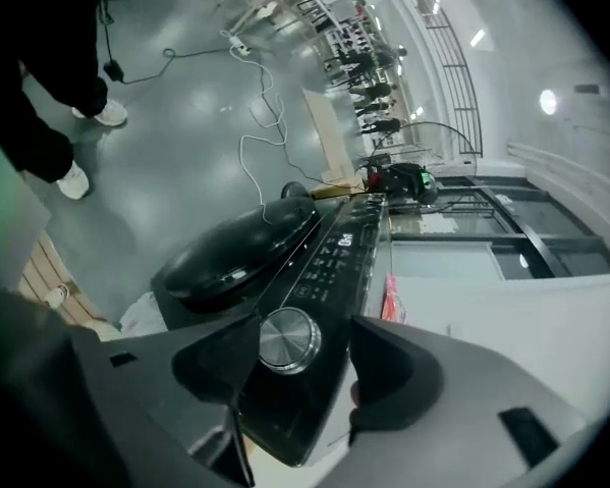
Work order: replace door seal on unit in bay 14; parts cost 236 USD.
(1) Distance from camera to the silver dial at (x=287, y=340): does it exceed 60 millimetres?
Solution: Yes
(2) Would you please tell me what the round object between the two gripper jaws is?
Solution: It is a silver metallic control knob.
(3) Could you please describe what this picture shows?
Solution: A sideways wide-angle view shows a gripper around a silver knob on a black appliance control panel, with a grey floor, loose cables and people in a large indoor space beyond.
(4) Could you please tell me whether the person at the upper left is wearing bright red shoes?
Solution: No, the person's shoes are white.
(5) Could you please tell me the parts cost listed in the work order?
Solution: 236 USD
